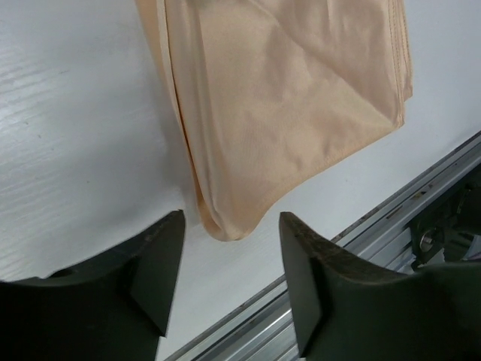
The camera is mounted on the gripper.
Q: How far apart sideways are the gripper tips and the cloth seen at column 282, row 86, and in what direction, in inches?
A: 1.5 to the right
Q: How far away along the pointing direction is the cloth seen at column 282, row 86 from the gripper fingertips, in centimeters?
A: 11.7
